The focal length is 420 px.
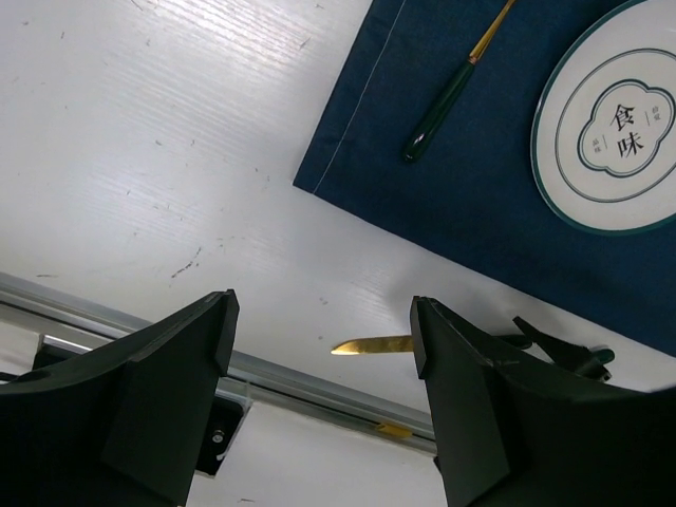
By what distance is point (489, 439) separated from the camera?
79 millimetres

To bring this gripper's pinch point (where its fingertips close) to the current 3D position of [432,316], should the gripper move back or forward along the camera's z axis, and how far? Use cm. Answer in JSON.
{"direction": "back", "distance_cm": 2.3}

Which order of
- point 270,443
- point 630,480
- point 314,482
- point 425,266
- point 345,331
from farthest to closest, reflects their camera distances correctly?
1. point 314,482
2. point 270,443
3. point 345,331
4. point 425,266
5. point 630,480

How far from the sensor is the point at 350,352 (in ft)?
1.331

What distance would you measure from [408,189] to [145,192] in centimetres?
21.2

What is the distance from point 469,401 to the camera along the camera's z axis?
0.298 feet

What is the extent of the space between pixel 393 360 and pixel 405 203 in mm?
164

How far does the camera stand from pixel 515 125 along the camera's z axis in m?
0.324

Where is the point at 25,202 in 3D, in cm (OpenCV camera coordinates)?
(-25.0, -4.4, 32.9)

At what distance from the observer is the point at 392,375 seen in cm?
42.2

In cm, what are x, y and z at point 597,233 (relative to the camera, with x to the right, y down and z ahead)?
(22.3, -2.0, 35.3)

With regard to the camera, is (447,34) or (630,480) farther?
(447,34)

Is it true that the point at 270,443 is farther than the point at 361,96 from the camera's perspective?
Yes

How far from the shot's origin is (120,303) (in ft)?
1.218

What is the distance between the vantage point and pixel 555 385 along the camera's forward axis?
0.234 ft

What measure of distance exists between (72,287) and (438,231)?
32.5 centimetres

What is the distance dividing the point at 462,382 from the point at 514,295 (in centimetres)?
32.6

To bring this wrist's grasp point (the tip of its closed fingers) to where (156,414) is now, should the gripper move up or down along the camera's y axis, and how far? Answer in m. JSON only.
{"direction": "down", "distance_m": 0.019}

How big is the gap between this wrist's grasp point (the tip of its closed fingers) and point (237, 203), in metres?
0.213

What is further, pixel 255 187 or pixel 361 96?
pixel 255 187

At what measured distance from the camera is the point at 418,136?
318mm

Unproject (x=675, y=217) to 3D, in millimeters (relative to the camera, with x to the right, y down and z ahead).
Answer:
(290, -35, 352)

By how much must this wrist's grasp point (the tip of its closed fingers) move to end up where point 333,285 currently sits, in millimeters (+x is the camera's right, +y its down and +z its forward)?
(2, 9, 227)

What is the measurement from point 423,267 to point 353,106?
15.2 cm

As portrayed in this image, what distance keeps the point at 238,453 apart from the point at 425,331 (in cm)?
38.7

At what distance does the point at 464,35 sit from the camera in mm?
296

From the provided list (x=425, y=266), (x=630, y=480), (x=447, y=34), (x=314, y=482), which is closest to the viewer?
(x=630, y=480)
